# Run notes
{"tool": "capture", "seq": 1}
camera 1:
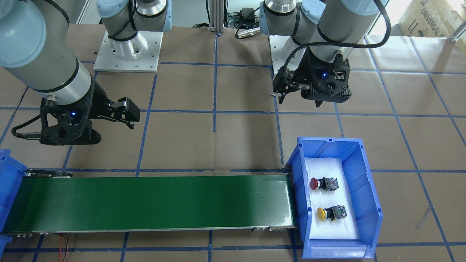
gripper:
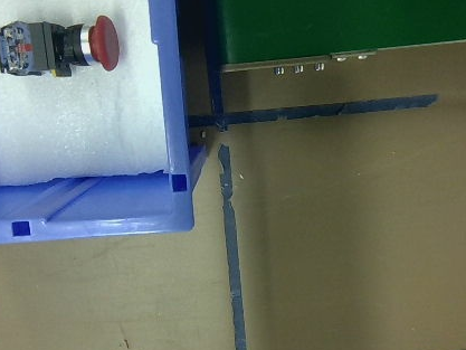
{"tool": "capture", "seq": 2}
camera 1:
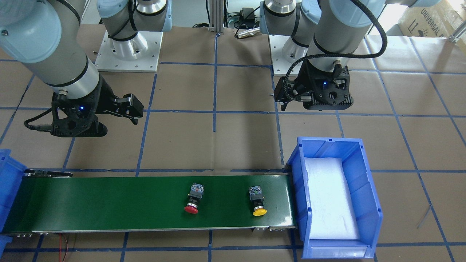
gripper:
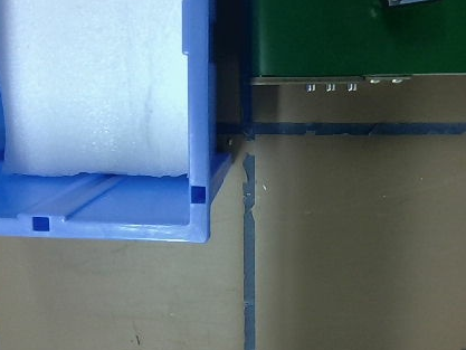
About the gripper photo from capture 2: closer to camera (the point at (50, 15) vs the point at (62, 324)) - the point at (50, 15)
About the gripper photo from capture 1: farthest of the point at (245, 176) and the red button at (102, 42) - the point at (245, 176)
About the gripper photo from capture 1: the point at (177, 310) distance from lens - 46.7 centimeters
